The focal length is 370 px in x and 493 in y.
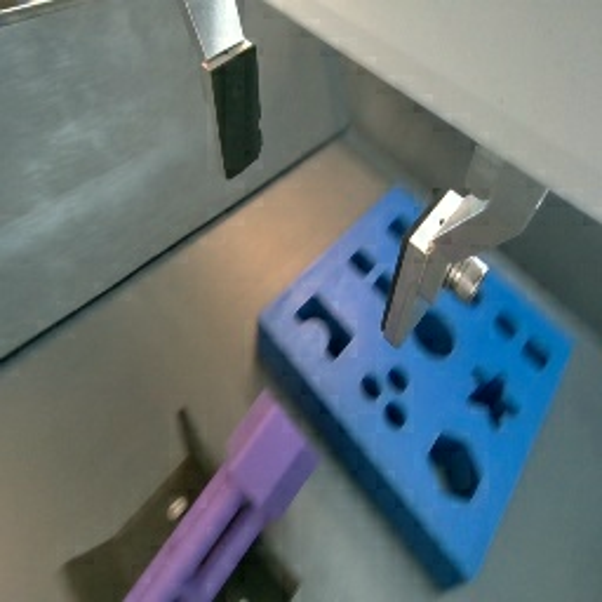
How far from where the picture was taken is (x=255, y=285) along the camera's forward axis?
41.8 cm

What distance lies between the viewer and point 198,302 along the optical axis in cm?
39.8

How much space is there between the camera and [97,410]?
33.1 cm

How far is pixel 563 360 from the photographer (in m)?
0.358

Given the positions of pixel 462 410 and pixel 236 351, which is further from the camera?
pixel 236 351

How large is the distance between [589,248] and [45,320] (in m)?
0.593

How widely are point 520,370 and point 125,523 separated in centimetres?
36.4

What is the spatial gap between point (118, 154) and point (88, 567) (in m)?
0.295

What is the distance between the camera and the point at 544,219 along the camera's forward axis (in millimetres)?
444

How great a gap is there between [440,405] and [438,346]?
75 mm

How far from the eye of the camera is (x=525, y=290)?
1.528 feet

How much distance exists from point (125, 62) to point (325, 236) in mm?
269

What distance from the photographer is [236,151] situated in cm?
14.5

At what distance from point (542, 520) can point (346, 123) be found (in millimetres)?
460

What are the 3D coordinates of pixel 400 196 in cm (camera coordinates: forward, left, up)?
(44.6, -13.0, 9.6)

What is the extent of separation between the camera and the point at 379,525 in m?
0.315

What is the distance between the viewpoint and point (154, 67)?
41.1 centimetres

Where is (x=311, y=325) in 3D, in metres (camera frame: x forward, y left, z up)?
(0.342, -0.016, -0.017)

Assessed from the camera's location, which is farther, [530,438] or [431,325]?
[431,325]

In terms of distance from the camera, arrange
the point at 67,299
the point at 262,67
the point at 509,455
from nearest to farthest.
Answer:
the point at 509,455 → the point at 67,299 → the point at 262,67

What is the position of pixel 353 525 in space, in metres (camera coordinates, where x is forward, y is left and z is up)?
(0.313, -0.051, -0.144)

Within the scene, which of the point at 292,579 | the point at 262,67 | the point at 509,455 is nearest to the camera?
the point at 292,579

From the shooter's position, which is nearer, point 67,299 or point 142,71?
point 67,299
